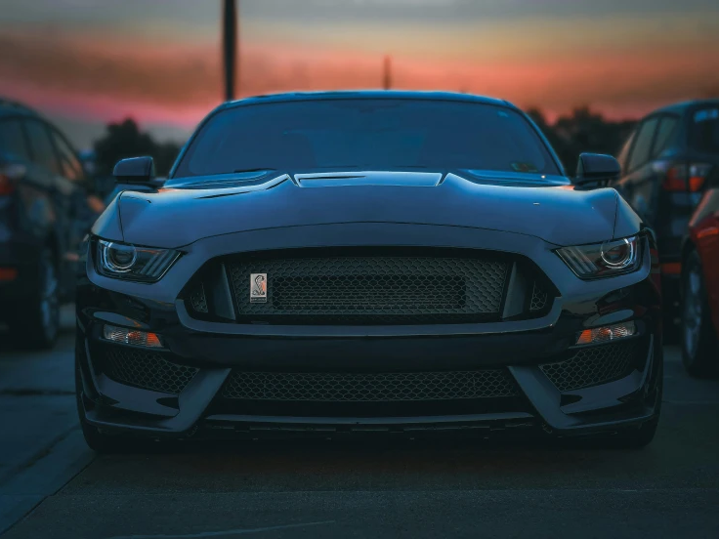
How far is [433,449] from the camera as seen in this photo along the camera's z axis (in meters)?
5.23

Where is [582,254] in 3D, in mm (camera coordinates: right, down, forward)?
(822, -56, 4801)

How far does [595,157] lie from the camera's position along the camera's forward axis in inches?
231

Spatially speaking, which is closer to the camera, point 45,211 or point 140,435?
point 140,435

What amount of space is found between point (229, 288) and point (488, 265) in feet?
3.10

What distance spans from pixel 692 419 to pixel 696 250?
2.13m

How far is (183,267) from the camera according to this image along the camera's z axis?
475 cm

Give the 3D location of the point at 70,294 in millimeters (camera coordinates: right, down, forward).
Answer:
(-2386, 206, 10773)

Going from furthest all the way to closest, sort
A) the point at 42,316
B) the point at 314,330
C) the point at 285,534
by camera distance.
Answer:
the point at 42,316 → the point at 314,330 → the point at 285,534

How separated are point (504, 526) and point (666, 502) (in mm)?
631

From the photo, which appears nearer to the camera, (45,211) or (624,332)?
(624,332)

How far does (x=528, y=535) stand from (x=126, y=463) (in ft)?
6.08

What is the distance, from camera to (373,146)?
20.7ft

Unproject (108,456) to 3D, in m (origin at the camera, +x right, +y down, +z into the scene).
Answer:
(-1.00, 0.74, 5.19)

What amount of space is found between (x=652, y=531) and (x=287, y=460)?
1.65 metres

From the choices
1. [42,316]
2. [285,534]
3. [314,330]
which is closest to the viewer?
[285,534]

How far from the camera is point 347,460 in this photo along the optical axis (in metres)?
5.05

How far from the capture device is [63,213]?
10.7 meters

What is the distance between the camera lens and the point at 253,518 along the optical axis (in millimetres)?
4090

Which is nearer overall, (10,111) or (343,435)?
(343,435)

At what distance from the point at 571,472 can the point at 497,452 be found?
0.42m

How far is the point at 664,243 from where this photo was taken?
9313mm

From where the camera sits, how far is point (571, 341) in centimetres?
468
